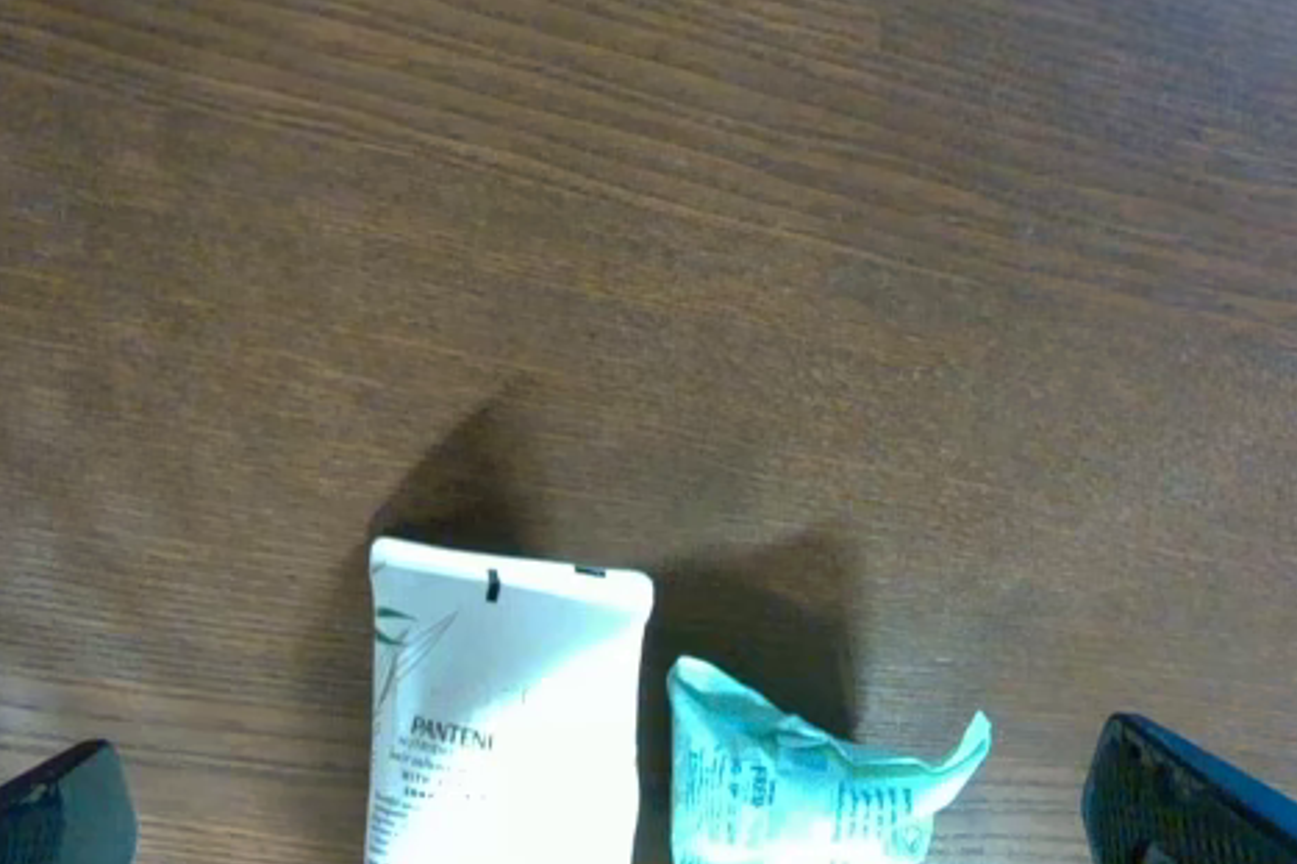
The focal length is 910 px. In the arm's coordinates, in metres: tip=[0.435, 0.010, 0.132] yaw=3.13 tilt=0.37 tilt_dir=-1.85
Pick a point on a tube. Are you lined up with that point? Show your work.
Tube: pixel (509, 632)
Spot straight below the gripper: (534, 571)
Error right in the image ~ -0.006 m
Error up in the image ~ -0.014 m
Image right, in the arm's axes = (cos(yaw), sin(yaw)) = (cos(3.13), sin(3.13)) = (-1.000, 0.012)
Image up, in the arm's axes = (-sin(yaw), cos(yaw)) = (-0.012, -1.000)
Move = error right * image right + error up * image up = -0.006 * (-1.000, 0.012) + (-0.014) * (-0.012, -1.000) = (0.006, 0.014) m
Goal = tip + move = (0.435, 0.010) + (0.006, 0.014) = (0.441, 0.024) m
Distance to move = sqrt(0.006**2 + 0.014**2) = 0.015 m
Lined up (within 0.02 m)? 0.015 < 0.02, so yes
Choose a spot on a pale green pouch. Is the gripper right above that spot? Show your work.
Pale green pouch: pixel (804, 809)
Spot straight below the gripper: (534, 571)
Error right in the image ~ 0.060 m
Error up in the image ~ -0.053 m
Image right, in the arm's axes = (cos(yaw), sin(yaw)) = (cos(3.13), sin(3.13)) = (-1.000, 0.012)
Image up, in the arm's axes = (-sin(yaw), cos(yaw)) = (-0.012, -1.000)
Move = error right * image right + error up * image up = 0.060 * (-1.000, 0.012) + (-0.053) * (-0.012, -1.000) = (-0.059, 0.054) m
Goal = tip + move = (0.435, 0.010) + (-0.059, 0.054) = (0.376, 0.064) m
Distance to move = sqrt((-0.059)**2 + 0.054**2) = 0.080 m
Lined up (within 0.02 m)? 0.080 >= 0.02, so no
